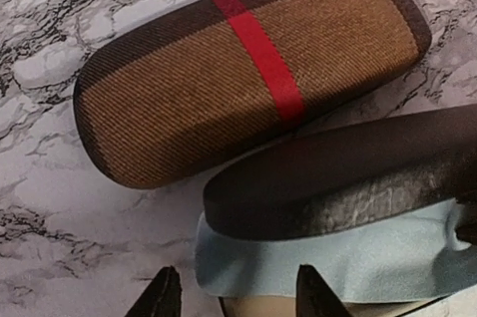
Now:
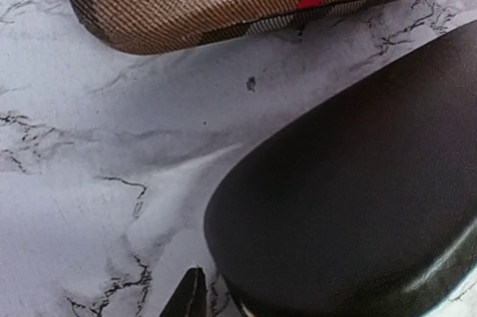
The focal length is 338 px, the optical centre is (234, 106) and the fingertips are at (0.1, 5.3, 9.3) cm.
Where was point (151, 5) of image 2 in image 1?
[152, 164]
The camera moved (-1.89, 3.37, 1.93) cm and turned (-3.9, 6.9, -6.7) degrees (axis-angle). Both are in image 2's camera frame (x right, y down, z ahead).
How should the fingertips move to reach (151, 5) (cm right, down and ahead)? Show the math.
Match in image 1: (152, 164)
Lens distortion: small
With the camera's turn undone = (152, 164) rotated by (3.9, -6.9, 6.7) degrees = (103, 130)
Parallax in y = 130 - 5 = 125 px
Pixels from centre = 130 - 106 = 24 px
Depth = (focal length × move down - pixels from centre × move ahead) / parallax = (338 × 3.37 - 24 × 1.93) / 125 = (1139.06 - 46.32) / 125 = 1092.74 / 125 = 8.7 cm
Right of the camera ≈ -2.3 cm
Down from the camera ≈ -2.8 cm
Offset = (right, down, depth) - fingertips = (-2.3, -2.8, 8.7) - (0.1, 5.3, 9.3) = (-2.4, -8.1, -0.6) cm
Between the fingers? no
